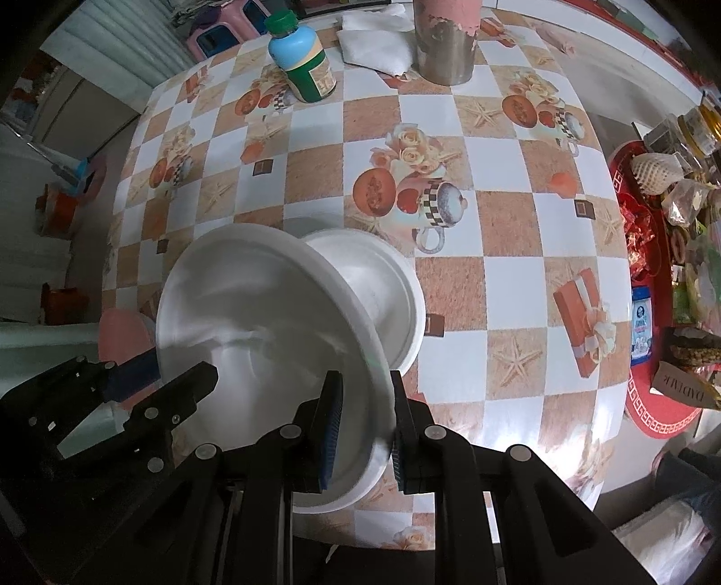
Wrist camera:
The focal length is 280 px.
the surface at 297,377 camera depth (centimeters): 15
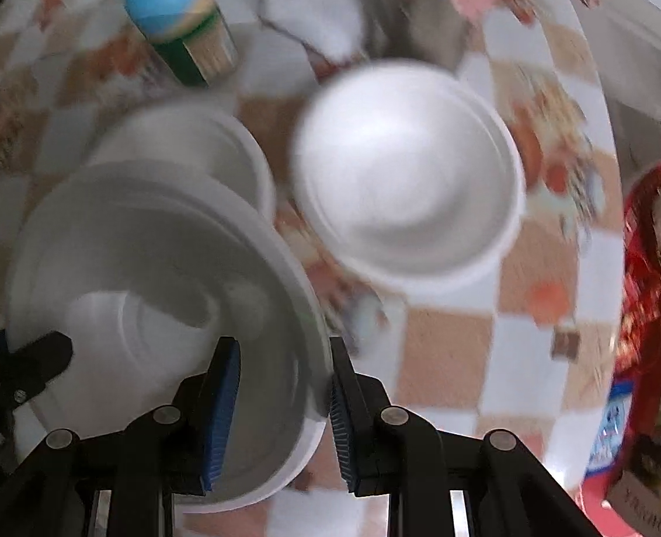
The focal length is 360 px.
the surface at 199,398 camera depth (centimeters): 8
